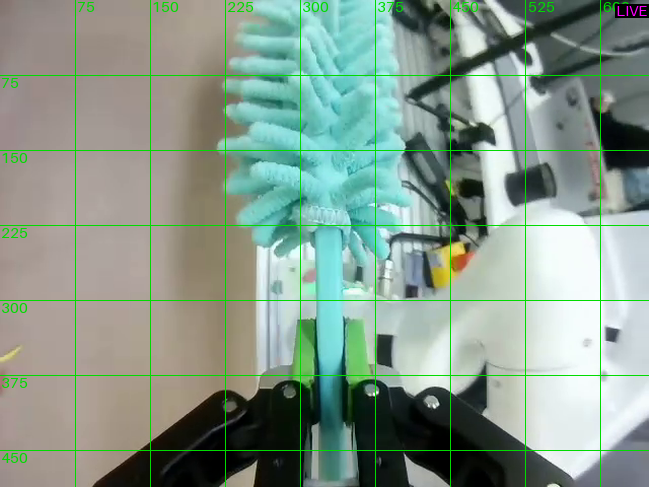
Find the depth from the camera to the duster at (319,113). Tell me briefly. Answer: I'd say 127 mm.
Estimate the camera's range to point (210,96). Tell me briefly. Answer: Its depth is about 352 mm.
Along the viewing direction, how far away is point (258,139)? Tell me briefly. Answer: 123 mm, roughly.
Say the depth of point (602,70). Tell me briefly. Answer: Maybe 1671 mm.
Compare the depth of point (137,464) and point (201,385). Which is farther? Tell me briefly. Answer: Point (201,385) is further away.
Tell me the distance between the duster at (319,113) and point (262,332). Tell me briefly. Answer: Approximately 409 mm.
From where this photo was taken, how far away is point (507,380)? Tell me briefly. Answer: It's 278 mm away.
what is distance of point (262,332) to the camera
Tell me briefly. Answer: It's about 492 mm away.
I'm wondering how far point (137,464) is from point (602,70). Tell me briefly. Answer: 2704 mm
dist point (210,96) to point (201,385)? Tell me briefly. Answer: About 288 mm, straight-line.
